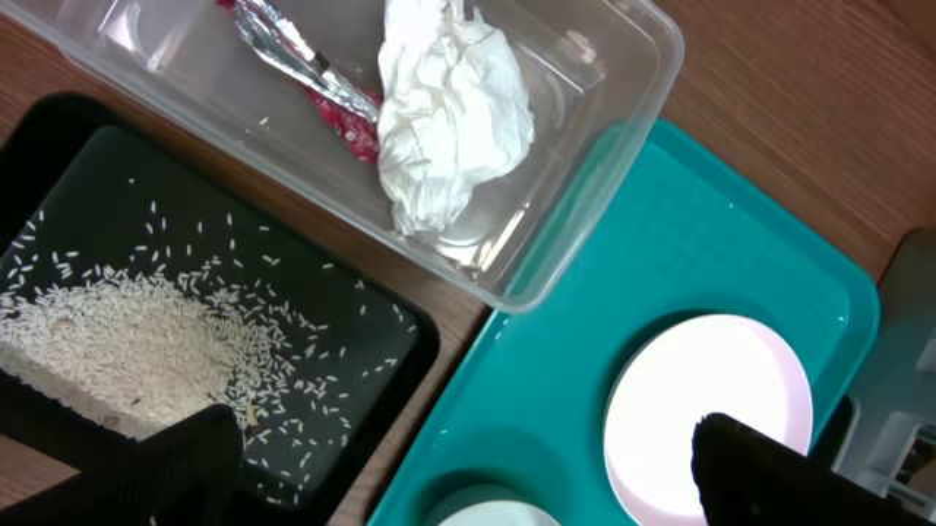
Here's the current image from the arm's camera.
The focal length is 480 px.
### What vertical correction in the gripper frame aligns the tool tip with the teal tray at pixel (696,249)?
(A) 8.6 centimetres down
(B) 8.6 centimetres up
A

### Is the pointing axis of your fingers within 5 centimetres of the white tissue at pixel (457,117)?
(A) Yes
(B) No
A

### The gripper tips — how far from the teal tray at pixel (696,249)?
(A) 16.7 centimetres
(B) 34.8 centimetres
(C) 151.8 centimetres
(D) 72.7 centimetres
B

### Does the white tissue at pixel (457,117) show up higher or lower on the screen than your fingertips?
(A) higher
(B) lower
A

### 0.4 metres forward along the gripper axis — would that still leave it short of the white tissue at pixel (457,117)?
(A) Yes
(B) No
B

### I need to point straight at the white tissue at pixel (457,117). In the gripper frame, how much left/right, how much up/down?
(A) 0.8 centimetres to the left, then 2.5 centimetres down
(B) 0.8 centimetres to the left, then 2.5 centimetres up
B

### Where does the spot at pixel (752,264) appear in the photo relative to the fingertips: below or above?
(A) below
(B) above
B

